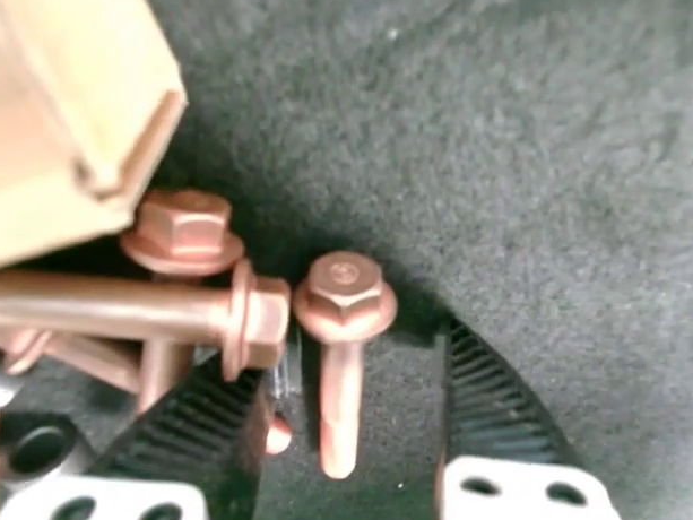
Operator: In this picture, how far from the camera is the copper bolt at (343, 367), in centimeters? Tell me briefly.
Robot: The camera is separated from the copper bolt at (343, 367) by 10.8 centimeters.
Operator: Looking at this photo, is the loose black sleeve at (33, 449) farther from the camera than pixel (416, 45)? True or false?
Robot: true
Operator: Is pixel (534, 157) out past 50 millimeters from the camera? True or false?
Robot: true
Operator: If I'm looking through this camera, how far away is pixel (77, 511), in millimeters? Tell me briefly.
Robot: Pixel (77, 511) sits 72 millimeters from the camera.
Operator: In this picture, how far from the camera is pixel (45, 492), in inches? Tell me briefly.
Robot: Relative to the camera, pixel (45, 492) sits at a depth of 2.8 inches.
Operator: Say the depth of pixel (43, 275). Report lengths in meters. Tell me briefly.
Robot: Measured from the camera, pixel (43, 275) is 0.089 meters away.
